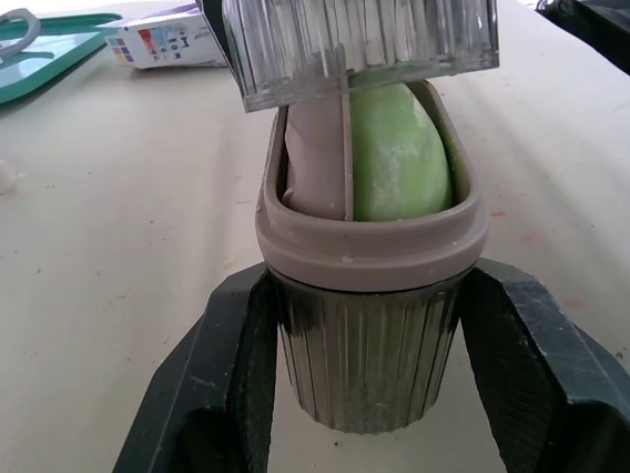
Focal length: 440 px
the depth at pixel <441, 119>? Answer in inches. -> 3.3 in
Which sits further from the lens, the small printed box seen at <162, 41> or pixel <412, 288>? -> The small printed box seen at <162, 41>
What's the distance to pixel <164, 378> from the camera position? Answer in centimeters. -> 6.4 cm
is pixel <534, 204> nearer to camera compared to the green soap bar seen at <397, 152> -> Nope
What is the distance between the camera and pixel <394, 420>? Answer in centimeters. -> 10.1 cm
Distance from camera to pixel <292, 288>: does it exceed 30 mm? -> Yep
